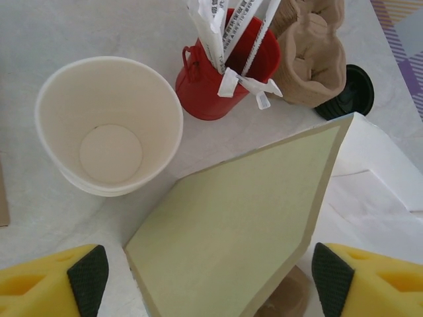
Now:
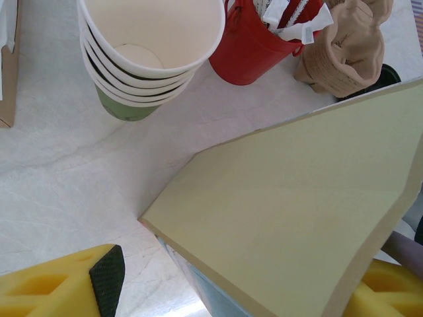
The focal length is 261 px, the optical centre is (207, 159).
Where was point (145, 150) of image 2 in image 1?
[139, 210]
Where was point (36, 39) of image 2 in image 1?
[11, 133]
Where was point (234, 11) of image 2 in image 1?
[193, 65]
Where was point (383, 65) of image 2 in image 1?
[348, 67]
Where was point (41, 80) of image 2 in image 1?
[26, 172]
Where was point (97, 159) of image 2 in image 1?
[96, 231]
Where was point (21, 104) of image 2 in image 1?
[12, 200]
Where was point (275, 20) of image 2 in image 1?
[229, 93]
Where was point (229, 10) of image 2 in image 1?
[187, 60]
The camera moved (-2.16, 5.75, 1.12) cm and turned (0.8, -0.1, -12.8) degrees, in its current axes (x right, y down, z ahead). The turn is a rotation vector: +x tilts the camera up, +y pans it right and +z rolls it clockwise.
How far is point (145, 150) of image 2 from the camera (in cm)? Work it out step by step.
In image 1: (139, 210)
Lens distortion: small
Without the rotation = (139, 210) rotated by (-0.8, 0.1, 12.8) degrees = (129, 197)
Parallax in y = 197 - 150 = 47 px
Pixels from centre = 197 - 159 = 38 px
Depth = (focal length × move down - pixels from centre × move ahead) / parallax = (261 × 5.75 - 38 × 1.12) / 47 = (1500.75 - 42.56) / 47 = 1458.19 / 47 = 31.0 cm
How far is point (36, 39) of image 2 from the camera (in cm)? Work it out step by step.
In image 1: (11, 133)
Lens distortion: small
Without the rotation = (11, 133) rotated by (-0.8, 0.1, 12.8) degrees = (22, 94)
Parallax in y = 94 - 39 = 55 px
Pixels from centre = 94 - 159 = -65 px
Depth = (focal length × move down - pixels from centre × move ahead) / parallax = (261 × 5.75 - (-65) × 1.12) / 55 = (1500.75 - (-72.8)) / 55 = 1573.55 / 55 = 28.6 cm
